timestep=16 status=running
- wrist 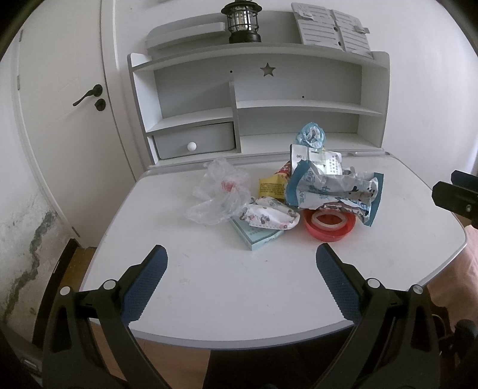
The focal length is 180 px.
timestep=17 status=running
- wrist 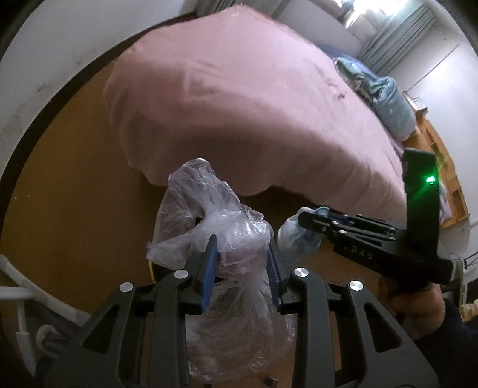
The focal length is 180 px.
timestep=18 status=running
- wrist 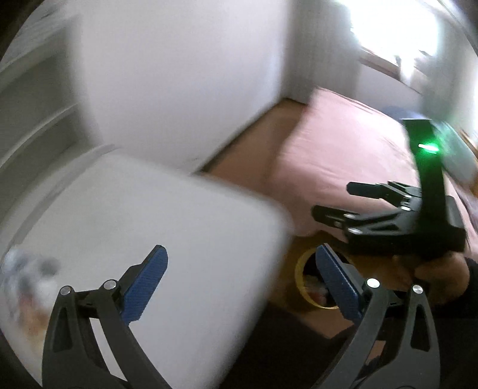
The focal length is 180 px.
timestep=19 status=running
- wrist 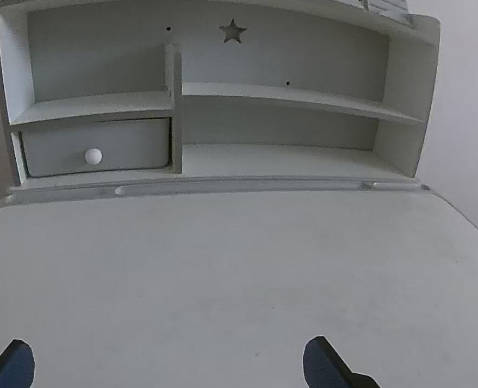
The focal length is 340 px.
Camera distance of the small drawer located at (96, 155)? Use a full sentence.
Looking through the camera, the small drawer located at (96, 155) is about 46.0 centimetres away.
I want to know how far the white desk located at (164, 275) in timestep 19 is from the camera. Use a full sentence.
The distance between the lens and the white desk located at (164, 275) in timestep 19 is 30.1 centimetres.
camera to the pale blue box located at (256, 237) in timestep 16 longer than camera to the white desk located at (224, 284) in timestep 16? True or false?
True.
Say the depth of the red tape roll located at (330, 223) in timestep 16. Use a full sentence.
The red tape roll located at (330, 223) in timestep 16 appears at a camera distance of 25.4 centimetres.
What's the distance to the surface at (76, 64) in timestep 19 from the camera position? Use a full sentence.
The camera is separated from the surface at (76, 64) in timestep 19 by 51.2 centimetres.
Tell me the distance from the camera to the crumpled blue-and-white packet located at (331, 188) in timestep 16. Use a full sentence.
The crumpled blue-and-white packet located at (331, 188) in timestep 16 sits 24.1 centimetres from the camera.
